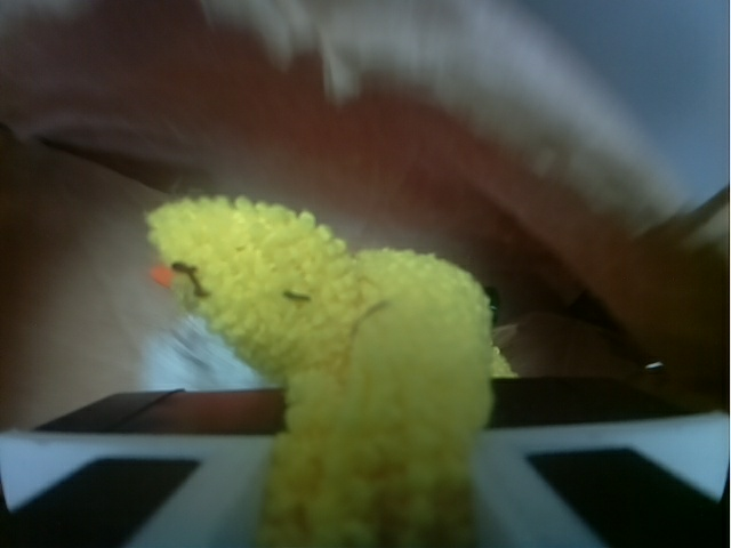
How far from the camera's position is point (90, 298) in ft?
0.511

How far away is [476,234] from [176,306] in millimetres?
123

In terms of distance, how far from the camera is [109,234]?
158 millimetres

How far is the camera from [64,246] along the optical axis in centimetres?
15.8

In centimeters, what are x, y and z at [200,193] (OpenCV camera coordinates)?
(-6.1, -3.6, 15.7)

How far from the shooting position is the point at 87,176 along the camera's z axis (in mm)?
160

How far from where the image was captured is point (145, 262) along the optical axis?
15.6cm

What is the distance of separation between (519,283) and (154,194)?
6.09 inches

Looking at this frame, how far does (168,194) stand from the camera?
158mm

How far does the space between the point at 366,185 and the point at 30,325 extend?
0.158 meters

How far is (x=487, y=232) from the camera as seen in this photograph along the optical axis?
0.468 feet

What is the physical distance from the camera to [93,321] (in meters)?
0.155

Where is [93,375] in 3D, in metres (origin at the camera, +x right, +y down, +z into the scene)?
(-0.106, 0.040, 0.152)

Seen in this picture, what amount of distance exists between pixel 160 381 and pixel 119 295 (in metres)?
0.041

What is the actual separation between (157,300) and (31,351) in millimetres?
63

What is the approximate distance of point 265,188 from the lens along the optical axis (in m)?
0.154

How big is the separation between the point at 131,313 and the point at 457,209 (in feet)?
0.453

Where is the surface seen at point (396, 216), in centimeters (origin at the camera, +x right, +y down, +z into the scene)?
(2.0, -2.5, 14.8)
